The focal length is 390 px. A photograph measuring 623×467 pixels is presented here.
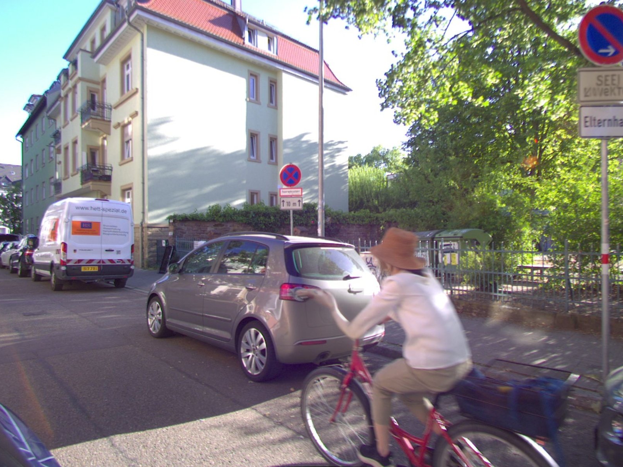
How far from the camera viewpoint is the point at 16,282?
14.1 meters

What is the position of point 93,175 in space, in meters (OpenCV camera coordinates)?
(-12.75, -3.30, 23.10)

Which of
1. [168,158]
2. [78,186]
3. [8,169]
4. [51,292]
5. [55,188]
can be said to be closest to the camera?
[51,292]

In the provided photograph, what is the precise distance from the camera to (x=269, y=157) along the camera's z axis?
75.5 feet

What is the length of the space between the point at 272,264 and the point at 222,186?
17432 mm

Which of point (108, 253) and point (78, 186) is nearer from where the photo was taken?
point (108, 253)

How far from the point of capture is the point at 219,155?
20.8 meters

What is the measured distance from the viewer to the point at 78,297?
10.2 m

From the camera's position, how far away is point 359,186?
2900cm

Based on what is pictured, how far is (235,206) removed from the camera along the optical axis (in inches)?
842

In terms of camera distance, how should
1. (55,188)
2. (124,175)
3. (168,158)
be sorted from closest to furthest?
(168,158) → (124,175) → (55,188)

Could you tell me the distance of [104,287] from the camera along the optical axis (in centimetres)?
1306

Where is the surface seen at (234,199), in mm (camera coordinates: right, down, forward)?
(-4179, -1835, 21374)

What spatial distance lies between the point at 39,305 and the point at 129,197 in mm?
12542

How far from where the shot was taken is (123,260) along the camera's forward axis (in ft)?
39.7

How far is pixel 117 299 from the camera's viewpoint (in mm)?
9893

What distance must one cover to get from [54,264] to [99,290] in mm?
1391

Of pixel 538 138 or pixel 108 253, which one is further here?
pixel 538 138

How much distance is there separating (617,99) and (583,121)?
1.59ft

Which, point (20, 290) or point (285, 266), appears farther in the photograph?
point (20, 290)

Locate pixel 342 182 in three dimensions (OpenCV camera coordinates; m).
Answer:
(2.11, -3.39, 26.64)

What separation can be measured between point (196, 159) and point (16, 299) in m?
11.5

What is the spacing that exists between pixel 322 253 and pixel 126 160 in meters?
18.7
